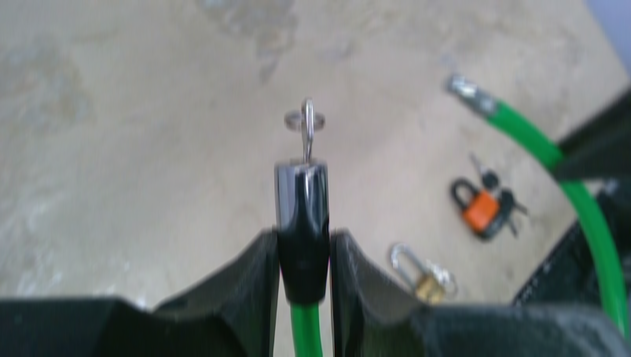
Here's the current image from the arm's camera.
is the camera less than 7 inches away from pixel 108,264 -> no
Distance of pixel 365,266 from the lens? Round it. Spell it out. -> four inches
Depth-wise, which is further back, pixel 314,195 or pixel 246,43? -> pixel 246,43
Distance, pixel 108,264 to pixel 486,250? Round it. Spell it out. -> fifteen inches
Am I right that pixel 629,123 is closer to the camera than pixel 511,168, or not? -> yes
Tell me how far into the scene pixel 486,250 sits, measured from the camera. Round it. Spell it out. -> sixteen inches
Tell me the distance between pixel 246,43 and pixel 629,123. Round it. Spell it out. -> twelve inches
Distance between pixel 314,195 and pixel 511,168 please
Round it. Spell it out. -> sixteen inches
